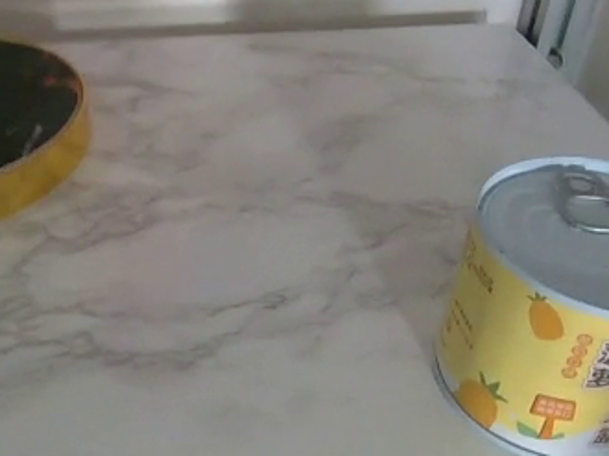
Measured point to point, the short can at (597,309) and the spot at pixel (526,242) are 1.1 inches apart.
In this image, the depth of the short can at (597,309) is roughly 7.4 inches.
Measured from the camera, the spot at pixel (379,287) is 11.0 inches away.
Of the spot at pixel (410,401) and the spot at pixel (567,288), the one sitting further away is the spot at pixel (410,401).
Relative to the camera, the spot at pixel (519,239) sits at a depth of 8.3 inches.
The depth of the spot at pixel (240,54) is 17.0 inches.
